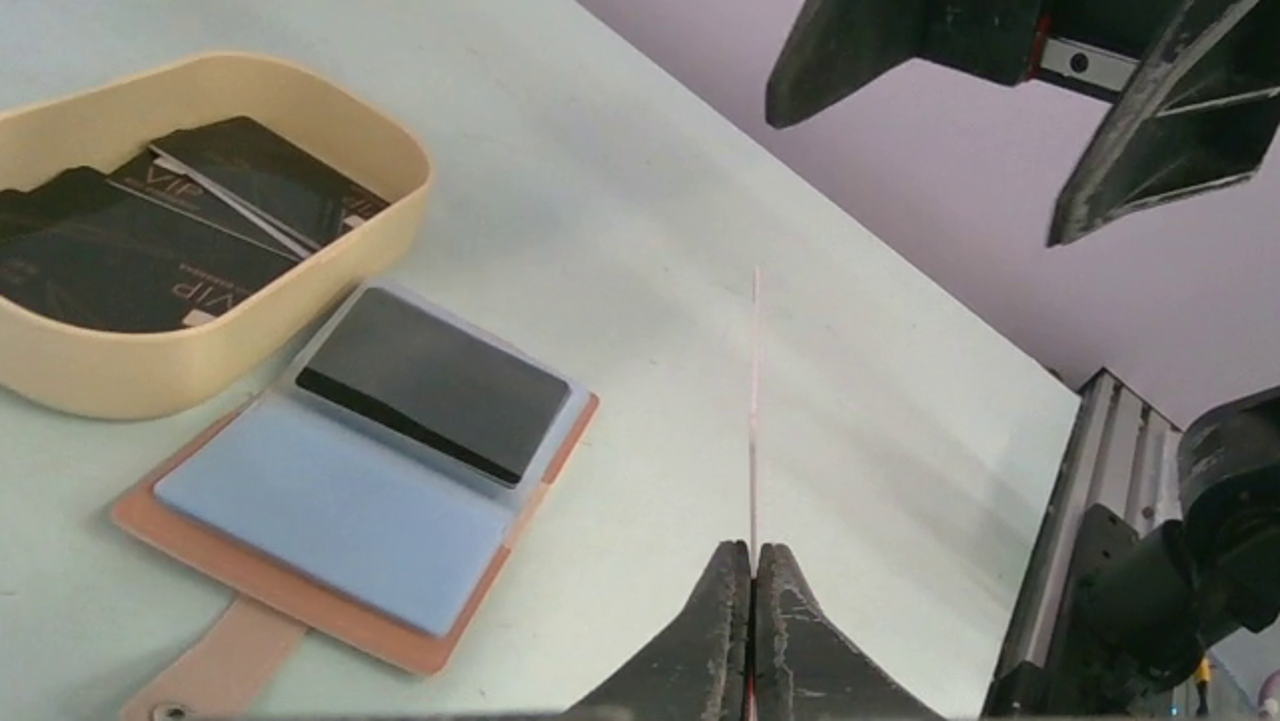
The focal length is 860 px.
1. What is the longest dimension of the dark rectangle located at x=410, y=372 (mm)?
about 87 mm
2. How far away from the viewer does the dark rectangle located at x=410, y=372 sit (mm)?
about 320 mm
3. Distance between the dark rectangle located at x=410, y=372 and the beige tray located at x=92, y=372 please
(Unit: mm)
about 95 mm
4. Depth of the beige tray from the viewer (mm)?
about 252 mm
